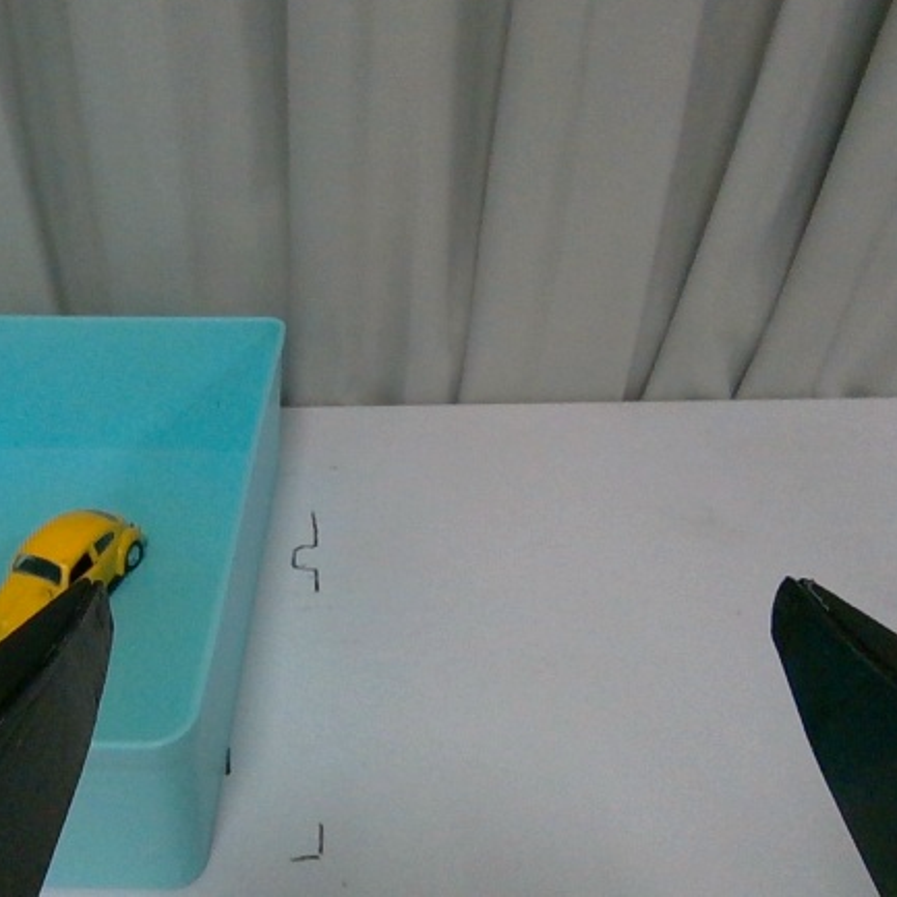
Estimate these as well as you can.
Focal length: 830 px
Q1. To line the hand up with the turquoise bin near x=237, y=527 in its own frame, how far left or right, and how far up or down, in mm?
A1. You'd move 58 millimetres to the left and 145 millimetres down.

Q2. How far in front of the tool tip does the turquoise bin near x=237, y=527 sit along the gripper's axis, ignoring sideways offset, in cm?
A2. 19.8 centimetres ahead.

